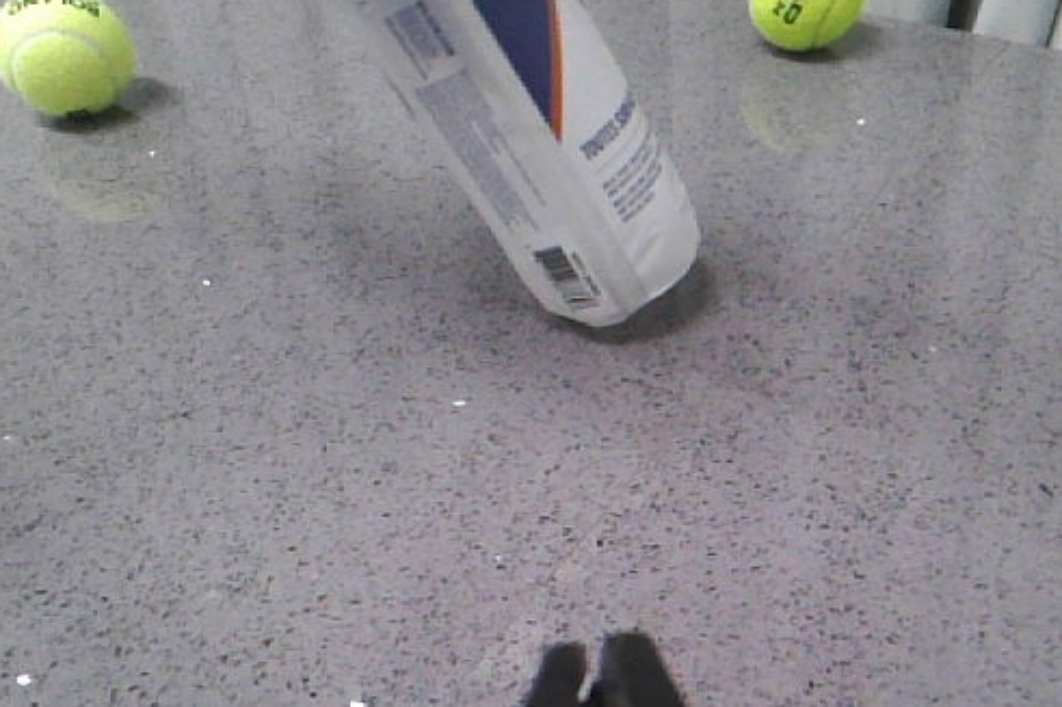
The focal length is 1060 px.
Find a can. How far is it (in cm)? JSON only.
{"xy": [539, 130], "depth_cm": 36.0}
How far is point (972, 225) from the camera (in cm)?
48.4
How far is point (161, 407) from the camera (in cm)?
40.8
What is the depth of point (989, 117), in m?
0.558
